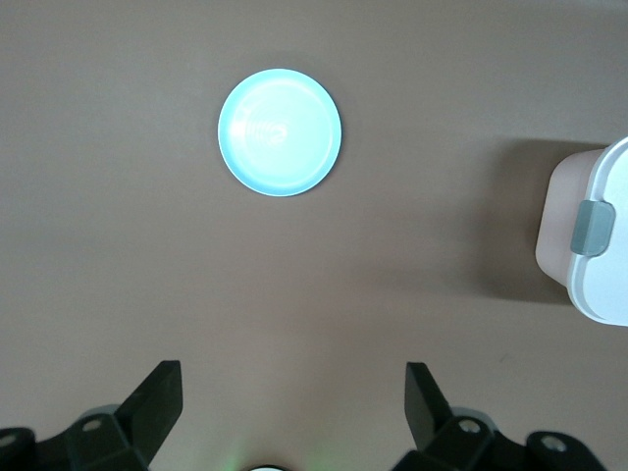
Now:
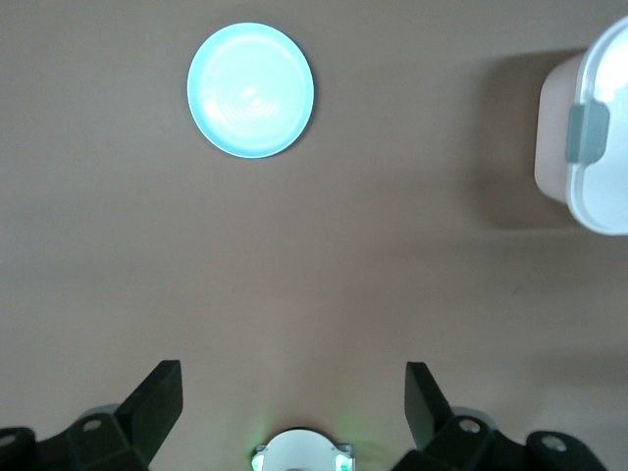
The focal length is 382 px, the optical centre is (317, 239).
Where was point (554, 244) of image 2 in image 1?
[545, 319]
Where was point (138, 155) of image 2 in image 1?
[158, 174]
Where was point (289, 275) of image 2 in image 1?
[287, 312]
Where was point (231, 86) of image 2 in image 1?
[261, 125]
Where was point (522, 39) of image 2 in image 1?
[539, 126]
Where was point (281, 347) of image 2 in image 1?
[267, 383]
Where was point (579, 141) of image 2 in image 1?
[585, 235]
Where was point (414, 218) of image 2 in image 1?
[417, 275]
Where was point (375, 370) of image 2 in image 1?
[357, 418]
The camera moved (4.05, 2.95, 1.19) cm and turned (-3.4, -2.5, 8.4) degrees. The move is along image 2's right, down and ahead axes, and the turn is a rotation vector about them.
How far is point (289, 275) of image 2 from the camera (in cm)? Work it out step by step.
Match in image 1: (287, 312)
Lens distortion: small
With the camera's turn undone = (287, 312) rotated by (3.4, 2.5, -8.4) degrees = (313, 291)
Parallax in x = 313 - 289 = 24 px
Pixels from centre = 313 - 317 = -4 px
Depth = (focal length × move right - pixels from centre × move ahead) / parallax = (382 × 4.05 - (-4) × 1.19) / 24 = (1547.1 - (-4.76)) / 24 = 1551.86 / 24 = 64.7 cm
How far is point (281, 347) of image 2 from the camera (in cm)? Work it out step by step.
Match in image 1: (267, 383)
Lens distortion: small
With the camera's turn undone = (267, 383) rotated by (3.4, 2.5, -8.4) degrees = (304, 362)
Parallax in x = 304 - 281 = 23 px
Pixels from centre = 304 - 317 = -13 px
Depth = (focal length × move right - pixels from centre × move ahead) / parallax = (382 × 4.05 - (-13) × 1.19) / 23 = (1547.1 - (-15.47)) / 23 = 1562.57 / 23 = 67.9 cm
